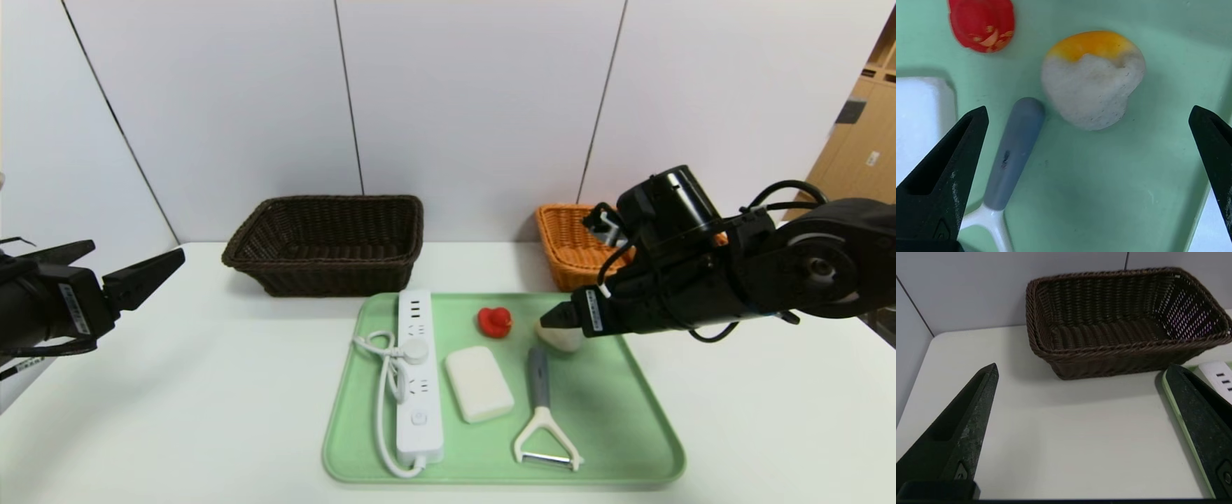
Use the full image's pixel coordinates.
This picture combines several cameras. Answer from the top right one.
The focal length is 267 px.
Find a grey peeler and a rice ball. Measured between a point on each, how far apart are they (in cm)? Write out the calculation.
Grey peeler: pixel (1013, 153), depth: about 18.6 cm
Rice ball: pixel (1092, 84), depth: about 14.8 cm
Offset in the image plane: about 6.6 cm
Depth offset = 18.6 - 14.8 = 3.8 cm
Straight-line distance = sqrt(offset in the image plane^2 + depth offset^2) = sqrt(6.6^2 + 3.8^2) = 7.6 cm
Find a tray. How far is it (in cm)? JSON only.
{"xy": [1193, 206], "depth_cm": 18.5}
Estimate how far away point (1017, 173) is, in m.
0.192
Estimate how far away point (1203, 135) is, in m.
0.113
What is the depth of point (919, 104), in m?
0.187
